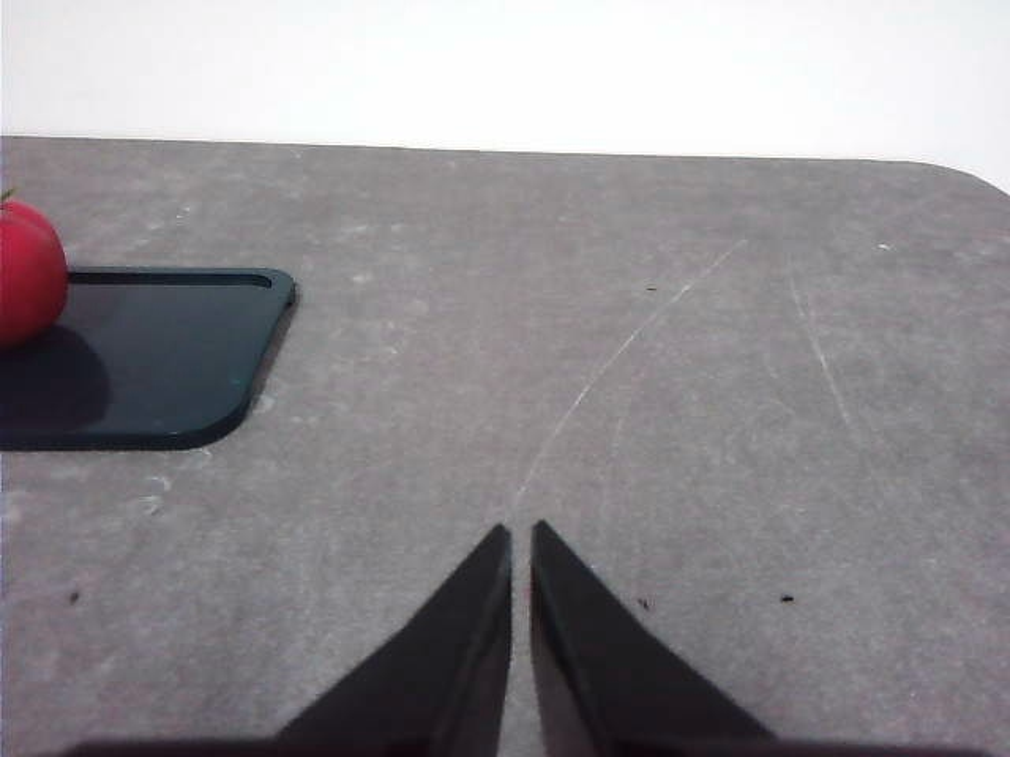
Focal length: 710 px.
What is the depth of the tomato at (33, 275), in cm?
34.7
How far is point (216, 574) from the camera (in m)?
0.255
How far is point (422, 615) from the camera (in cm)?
9.0
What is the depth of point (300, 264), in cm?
46.1
